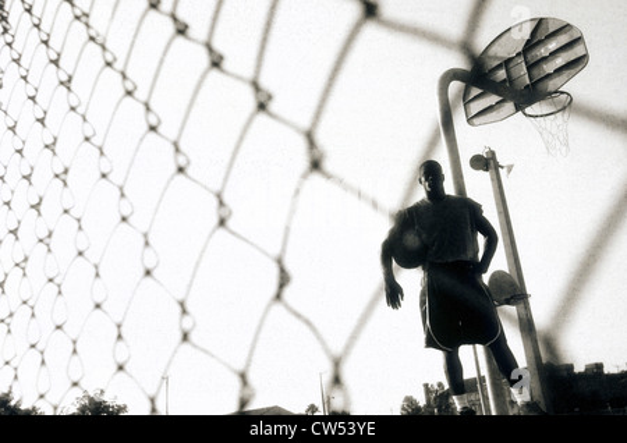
Input: check: width of the man silhouette < 1m?
Output: yes
Input: What's the span of the man silhouette along its longest direction (metres)?
Output: approximately 1.7m
Input: For my lab report, what is the width of the shorts (metres)?
Output: approximately 0.5m
Input: What would you say the width of the basketball is (metres)?
Output: approximately 0.2m
Input: Depth estimate for the man silhouette, please. [metres]
Output: approximately 3.6m
